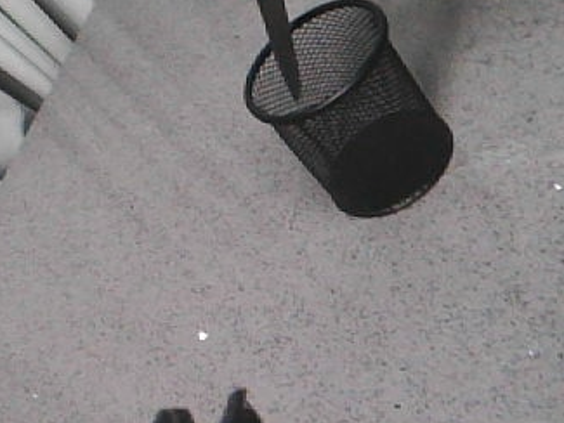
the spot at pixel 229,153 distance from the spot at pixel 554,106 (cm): 23.7
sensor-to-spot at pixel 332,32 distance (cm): 49.4
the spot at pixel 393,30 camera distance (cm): 61.7
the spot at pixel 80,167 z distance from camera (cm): 73.8
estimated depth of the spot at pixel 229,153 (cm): 63.5
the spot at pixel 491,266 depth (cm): 45.1
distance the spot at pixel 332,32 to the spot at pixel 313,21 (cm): 1.3
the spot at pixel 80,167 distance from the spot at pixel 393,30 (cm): 29.5
